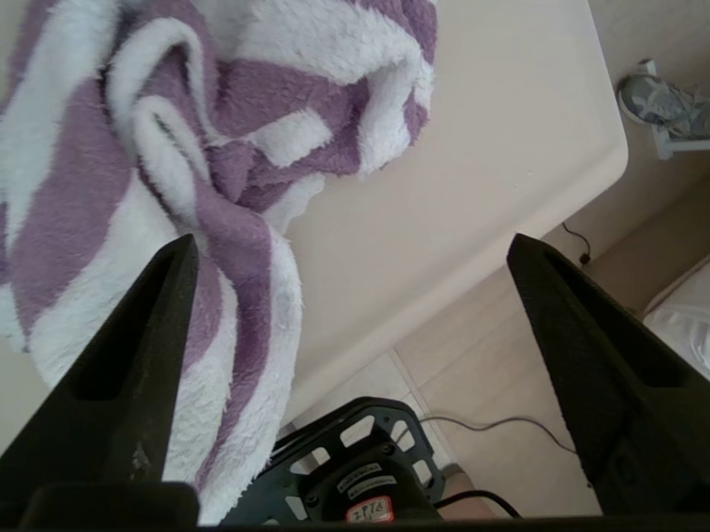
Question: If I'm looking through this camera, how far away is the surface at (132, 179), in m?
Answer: About 0.128 m

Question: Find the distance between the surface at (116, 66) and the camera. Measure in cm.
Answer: About 12.4 cm

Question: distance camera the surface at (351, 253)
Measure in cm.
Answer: About 22.8 cm

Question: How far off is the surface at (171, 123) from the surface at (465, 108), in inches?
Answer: About 5.9 in

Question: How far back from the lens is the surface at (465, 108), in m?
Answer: About 0.231 m

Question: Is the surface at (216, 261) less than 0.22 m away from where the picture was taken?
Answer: Yes

